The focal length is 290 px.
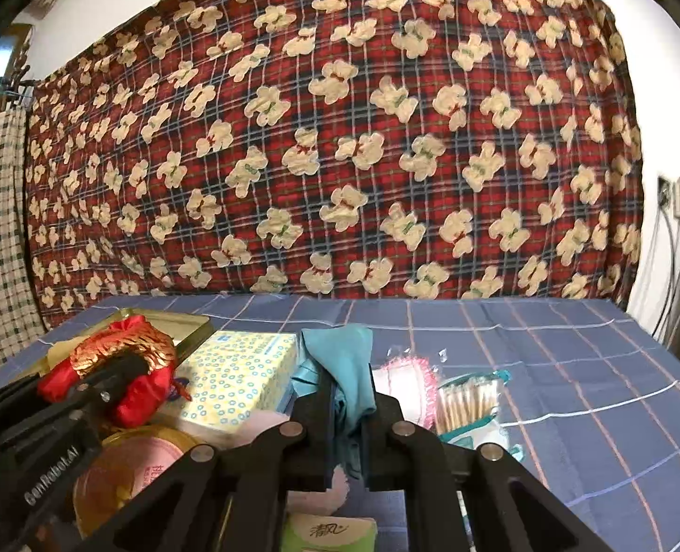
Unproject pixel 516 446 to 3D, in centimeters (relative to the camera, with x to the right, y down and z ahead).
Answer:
(11.5, 10.8, 13.6)

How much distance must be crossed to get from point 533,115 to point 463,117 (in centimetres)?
13.5

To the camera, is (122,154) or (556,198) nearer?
(556,198)

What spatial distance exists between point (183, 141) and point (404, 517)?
589 mm

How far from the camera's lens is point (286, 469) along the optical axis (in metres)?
0.061

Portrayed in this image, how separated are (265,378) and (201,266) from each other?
0.379 m

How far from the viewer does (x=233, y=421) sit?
15.5 centimetres

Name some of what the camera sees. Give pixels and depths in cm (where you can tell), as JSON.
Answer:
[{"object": "green tissue pack", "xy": [325, 551]}, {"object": "blue checked tablecloth", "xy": [549, 373], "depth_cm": 24.2}, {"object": "round gold tin", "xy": [123, 472], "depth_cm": 10.0}, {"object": "red bear-print blanket", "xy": [339, 163], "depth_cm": 41.9}, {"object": "pink-trimmed white puff", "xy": [404, 387], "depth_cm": 18.5}, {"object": "teal cloth", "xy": [343, 364], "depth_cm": 10.2}]

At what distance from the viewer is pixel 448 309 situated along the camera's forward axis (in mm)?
428

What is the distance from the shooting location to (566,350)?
0.278 m

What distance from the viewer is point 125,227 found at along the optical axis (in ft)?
1.601

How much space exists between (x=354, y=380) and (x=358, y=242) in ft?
1.251

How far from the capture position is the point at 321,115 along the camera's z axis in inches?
15.43

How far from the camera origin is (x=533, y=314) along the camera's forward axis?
383mm

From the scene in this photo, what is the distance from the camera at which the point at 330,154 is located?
0.415 meters

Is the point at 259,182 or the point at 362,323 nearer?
the point at 362,323

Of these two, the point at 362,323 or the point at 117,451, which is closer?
the point at 117,451

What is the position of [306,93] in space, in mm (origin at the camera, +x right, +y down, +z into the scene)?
(-51, -283, 378)
